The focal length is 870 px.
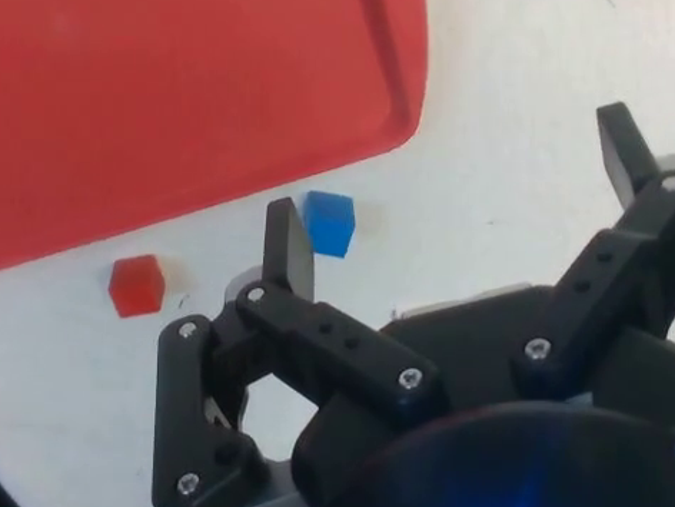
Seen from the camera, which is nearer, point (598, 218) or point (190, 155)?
point (190, 155)

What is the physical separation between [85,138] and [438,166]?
0.22 meters

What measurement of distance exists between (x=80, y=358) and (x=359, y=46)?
33.2 centimetres

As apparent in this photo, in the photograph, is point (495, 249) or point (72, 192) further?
point (495, 249)

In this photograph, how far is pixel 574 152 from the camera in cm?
56.1

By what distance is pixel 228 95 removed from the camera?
1.718 feet

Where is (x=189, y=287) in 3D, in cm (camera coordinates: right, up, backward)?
(-10.7, -2.4, -62.4)

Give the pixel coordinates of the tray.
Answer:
(120,62)

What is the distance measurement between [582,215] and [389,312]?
15.3 cm

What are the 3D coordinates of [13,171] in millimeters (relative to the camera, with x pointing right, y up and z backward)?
(-205, 52, -553)

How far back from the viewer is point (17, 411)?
706mm

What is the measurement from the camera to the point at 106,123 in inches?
21.02

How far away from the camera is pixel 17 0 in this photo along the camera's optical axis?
19.04 inches

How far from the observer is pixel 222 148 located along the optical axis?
54.7cm

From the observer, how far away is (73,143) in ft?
1.78

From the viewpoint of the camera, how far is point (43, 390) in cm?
69.0

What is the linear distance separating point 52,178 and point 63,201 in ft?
0.06
